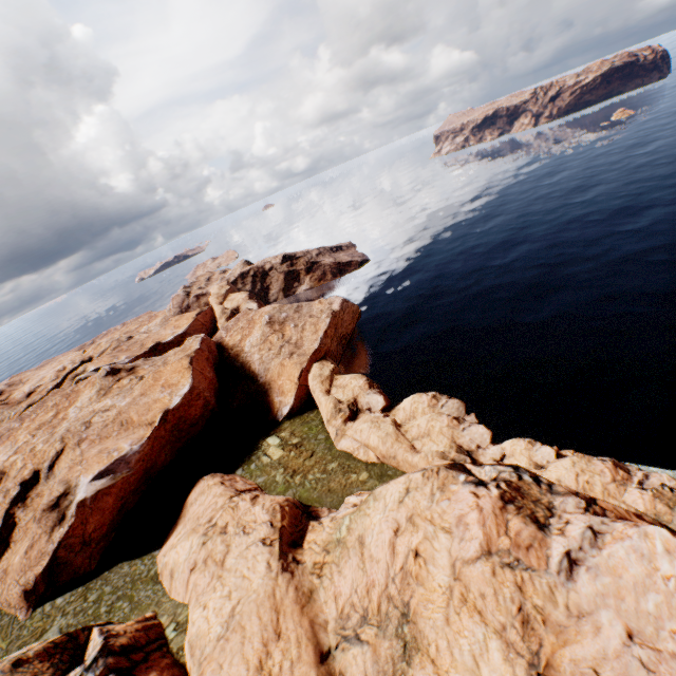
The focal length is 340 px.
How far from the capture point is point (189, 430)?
42625 mm

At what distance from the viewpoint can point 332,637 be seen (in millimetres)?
18781

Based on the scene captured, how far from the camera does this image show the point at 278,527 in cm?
2441

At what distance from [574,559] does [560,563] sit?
0.68 meters

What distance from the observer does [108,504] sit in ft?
98.9

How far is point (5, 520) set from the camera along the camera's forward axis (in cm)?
3212

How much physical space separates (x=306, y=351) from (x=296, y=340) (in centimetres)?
581

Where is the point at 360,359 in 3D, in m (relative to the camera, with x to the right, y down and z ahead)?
(3.51, 3.35, 52.28)

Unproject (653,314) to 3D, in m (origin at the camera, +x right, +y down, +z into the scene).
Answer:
(35.74, -2.69, 38.31)

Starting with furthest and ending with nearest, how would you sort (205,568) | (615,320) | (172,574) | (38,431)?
(38,431)
(615,320)
(172,574)
(205,568)

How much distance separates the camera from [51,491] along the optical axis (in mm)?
31016

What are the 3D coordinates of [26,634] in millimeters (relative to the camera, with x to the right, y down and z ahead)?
(-22461, 21394, 24406)

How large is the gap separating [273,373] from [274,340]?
338 inches

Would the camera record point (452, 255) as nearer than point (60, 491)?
No

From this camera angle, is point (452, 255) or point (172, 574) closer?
point (172, 574)

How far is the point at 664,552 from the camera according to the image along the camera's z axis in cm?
1570

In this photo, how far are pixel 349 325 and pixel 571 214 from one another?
51.1 metres

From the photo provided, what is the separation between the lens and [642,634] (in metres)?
14.7

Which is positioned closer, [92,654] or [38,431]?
[92,654]

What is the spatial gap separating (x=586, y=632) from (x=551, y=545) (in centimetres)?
333

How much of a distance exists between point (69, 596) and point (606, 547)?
1459 inches

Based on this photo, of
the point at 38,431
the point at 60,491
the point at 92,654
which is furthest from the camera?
the point at 38,431

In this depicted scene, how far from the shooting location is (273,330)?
57.4m
